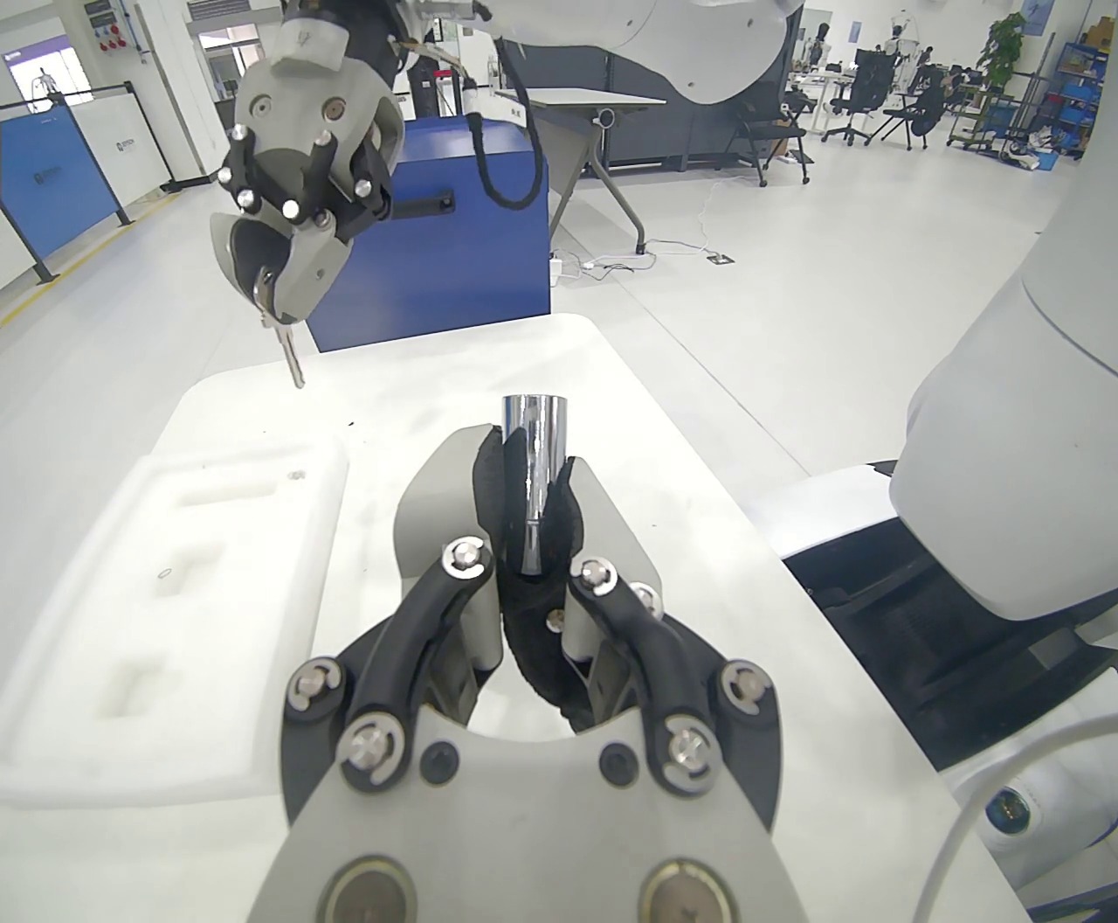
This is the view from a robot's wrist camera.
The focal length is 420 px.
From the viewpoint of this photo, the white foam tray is 10.7in away.
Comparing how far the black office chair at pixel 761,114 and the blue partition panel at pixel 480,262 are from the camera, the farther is the black office chair.
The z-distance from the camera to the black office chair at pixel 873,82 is 166.3in.
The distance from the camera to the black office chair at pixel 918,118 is 176.9in.
